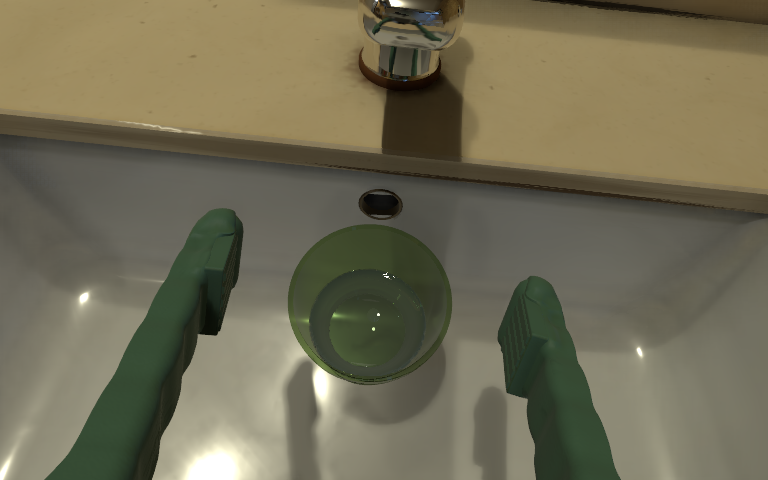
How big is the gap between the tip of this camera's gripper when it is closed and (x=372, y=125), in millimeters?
104

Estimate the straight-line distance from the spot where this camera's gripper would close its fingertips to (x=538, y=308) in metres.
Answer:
0.062

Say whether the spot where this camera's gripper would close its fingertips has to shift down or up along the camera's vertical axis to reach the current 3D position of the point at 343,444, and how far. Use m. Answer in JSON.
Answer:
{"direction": "down", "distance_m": 0.116}

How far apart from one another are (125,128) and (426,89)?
0.552ft

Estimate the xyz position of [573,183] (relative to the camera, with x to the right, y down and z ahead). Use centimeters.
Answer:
(10.4, -3.1, 24.2)

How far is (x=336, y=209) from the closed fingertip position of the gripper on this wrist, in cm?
11.0

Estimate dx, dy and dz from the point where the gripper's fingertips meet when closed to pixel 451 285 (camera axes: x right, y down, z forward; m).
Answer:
(0.052, 0.017, 0.147)

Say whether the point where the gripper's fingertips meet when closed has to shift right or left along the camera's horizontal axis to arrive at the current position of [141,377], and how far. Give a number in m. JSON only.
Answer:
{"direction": "left", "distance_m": 0.047}

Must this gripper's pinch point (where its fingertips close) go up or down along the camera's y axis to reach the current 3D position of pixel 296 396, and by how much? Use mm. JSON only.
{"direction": "down", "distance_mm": 89}

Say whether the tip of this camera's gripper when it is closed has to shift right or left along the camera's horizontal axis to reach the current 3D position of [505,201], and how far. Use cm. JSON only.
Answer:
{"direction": "right", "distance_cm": 7.5}

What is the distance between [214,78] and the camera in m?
0.256

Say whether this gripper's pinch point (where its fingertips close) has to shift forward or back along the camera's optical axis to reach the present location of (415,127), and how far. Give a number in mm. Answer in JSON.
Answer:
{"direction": "forward", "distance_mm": 69}

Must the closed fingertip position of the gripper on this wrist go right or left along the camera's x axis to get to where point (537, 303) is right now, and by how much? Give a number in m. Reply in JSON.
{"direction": "right", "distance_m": 0.059}

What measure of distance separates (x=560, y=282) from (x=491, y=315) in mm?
55

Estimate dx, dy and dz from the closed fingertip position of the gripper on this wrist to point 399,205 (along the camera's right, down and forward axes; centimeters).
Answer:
(1.2, -3.7, 9.6)

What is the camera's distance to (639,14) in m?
0.334

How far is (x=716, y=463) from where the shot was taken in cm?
26.4

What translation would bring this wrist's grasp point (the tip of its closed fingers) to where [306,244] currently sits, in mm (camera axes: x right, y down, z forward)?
(-51, -13, 128)

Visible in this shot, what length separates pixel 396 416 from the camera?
0.294 metres
